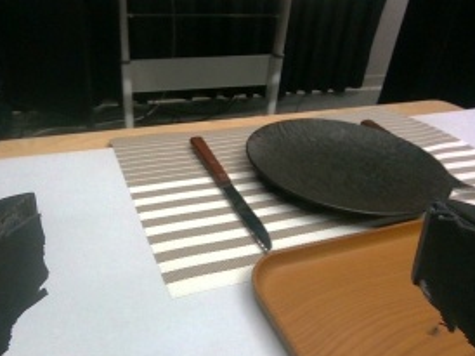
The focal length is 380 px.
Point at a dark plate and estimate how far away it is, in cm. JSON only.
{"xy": [342, 164], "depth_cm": 42.2}
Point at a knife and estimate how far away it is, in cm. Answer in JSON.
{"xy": [241, 209], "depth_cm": 34.9}
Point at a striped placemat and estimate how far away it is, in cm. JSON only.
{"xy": [207, 250], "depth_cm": 30.6}
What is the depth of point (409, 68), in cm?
147.0
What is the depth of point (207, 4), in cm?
200.8
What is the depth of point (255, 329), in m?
0.244
